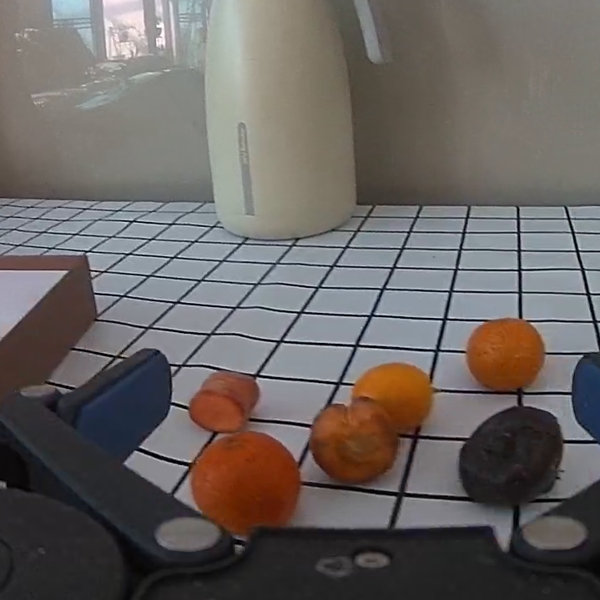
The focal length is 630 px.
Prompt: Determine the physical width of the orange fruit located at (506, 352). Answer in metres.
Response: about 0.039 metres

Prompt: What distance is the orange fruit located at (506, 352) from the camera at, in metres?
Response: about 0.293 metres

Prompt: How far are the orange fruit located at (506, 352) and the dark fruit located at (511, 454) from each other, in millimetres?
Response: about 79 millimetres

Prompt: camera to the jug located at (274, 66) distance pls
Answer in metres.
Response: about 0.502 metres

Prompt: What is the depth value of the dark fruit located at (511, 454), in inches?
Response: about 8.6 inches

